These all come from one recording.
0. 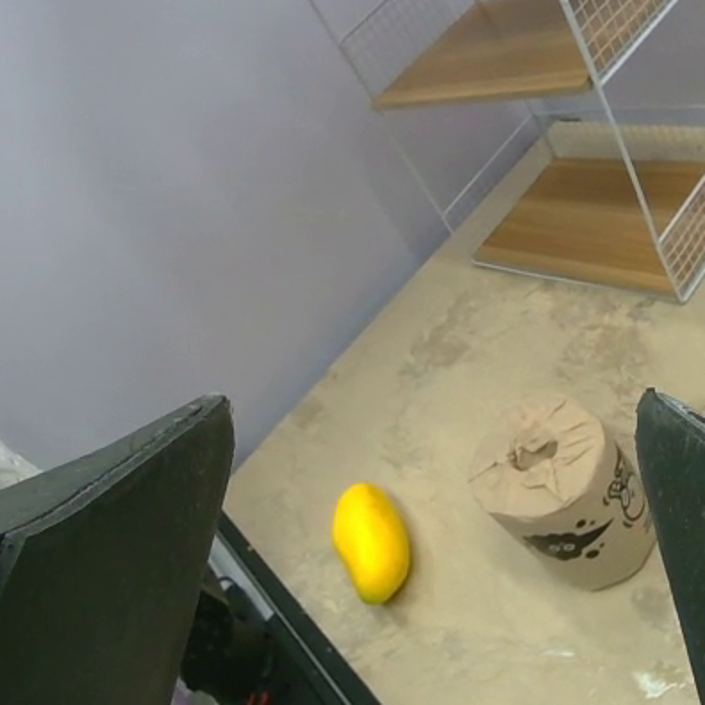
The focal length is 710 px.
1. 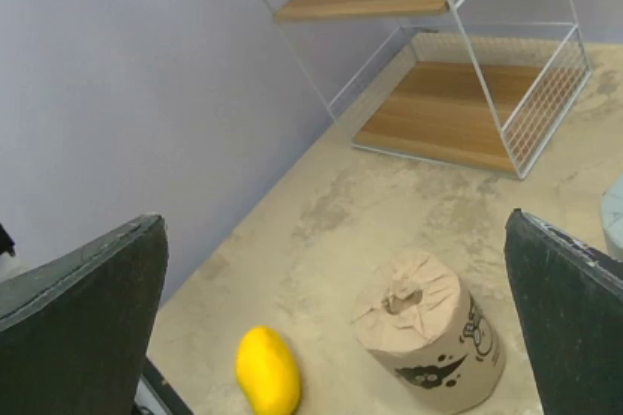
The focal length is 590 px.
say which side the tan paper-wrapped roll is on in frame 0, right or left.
Right.
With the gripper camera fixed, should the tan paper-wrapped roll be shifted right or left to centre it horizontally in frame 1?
Left.
